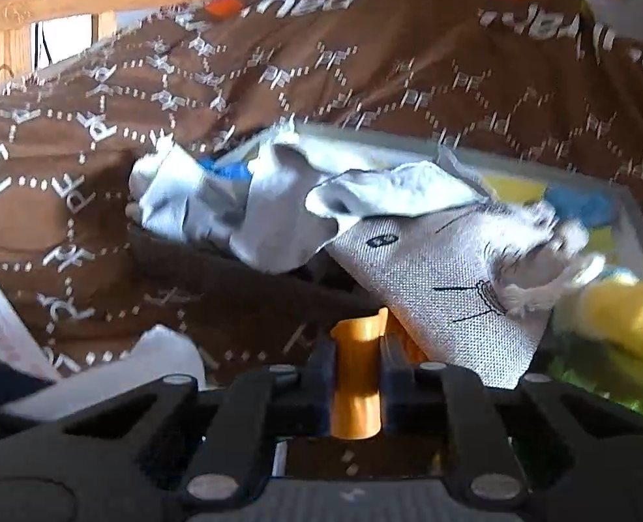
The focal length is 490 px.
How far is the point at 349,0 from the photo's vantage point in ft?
2.080

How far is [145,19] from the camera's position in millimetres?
720

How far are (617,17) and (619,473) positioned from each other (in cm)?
113.3

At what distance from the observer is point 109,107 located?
0.425 meters

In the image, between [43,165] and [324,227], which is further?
[43,165]

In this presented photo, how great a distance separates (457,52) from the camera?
549 mm

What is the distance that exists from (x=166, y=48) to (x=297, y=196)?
0.506 metres

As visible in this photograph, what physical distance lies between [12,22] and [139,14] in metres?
0.321

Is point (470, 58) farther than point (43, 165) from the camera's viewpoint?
Yes

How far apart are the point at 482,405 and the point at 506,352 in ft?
0.390

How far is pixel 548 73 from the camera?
51.3 centimetres

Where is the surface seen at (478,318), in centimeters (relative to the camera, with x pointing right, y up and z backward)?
(6.5, -2.4, -19.2)

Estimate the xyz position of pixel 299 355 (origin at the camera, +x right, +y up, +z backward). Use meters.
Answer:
(-0.012, -0.053, -0.266)

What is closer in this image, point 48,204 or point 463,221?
point 463,221

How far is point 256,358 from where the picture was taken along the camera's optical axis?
0.260m

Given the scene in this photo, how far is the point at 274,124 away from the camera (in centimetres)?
52.5

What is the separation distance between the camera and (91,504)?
0.051 meters
